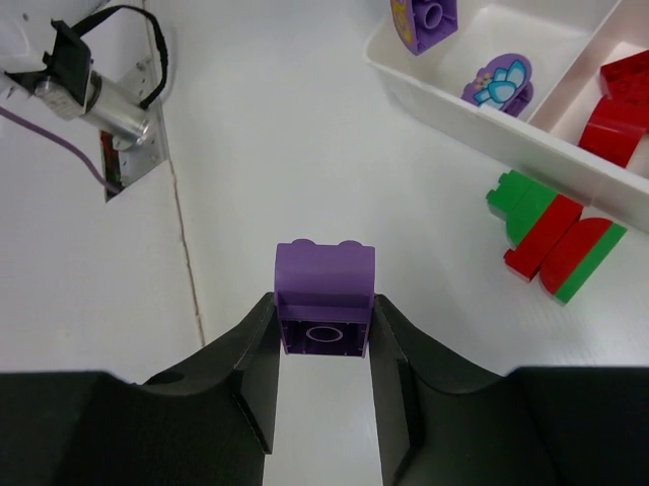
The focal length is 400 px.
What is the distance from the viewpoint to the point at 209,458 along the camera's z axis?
0.061 meters

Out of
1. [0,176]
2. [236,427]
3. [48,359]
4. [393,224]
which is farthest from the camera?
[0,176]

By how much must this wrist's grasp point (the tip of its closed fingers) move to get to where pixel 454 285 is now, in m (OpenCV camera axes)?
(0.106, 0.010, 0.187)

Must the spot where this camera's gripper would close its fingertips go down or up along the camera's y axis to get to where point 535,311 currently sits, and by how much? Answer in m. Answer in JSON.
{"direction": "down", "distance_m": 0.027}

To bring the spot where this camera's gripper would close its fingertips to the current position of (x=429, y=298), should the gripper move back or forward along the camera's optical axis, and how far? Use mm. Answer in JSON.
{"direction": "forward", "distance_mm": 194}

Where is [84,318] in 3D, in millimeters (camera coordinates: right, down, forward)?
(-341, 97, 545)

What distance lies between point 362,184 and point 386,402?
0.314m

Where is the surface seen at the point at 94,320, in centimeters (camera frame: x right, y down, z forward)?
(-32.0, 9.8, 53.3)

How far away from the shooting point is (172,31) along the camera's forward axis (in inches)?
24.12

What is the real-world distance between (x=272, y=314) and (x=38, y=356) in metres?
0.627

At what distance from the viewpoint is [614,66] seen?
0.945 ft

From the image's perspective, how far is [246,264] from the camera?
1.447 feet

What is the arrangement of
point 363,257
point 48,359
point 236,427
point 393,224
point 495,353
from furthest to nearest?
point 48,359
point 393,224
point 495,353
point 363,257
point 236,427

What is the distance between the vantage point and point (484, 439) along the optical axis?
0.047 metres

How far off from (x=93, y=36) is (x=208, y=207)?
479 mm

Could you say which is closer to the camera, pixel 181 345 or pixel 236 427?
pixel 236 427

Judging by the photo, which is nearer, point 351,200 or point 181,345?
point 351,200

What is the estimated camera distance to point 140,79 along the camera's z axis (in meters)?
0.606

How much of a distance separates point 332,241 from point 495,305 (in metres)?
0.162

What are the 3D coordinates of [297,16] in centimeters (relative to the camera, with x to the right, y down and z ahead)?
(-4.3, -28.8, 49.3)

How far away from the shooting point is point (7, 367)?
605 millimetres

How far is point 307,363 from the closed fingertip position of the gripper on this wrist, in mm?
250

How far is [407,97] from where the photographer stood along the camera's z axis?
1.127ft

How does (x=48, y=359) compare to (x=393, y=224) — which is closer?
(x=393, y=224)

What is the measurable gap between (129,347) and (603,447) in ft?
1.793

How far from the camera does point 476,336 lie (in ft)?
1.049

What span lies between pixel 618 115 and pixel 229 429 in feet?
1.023
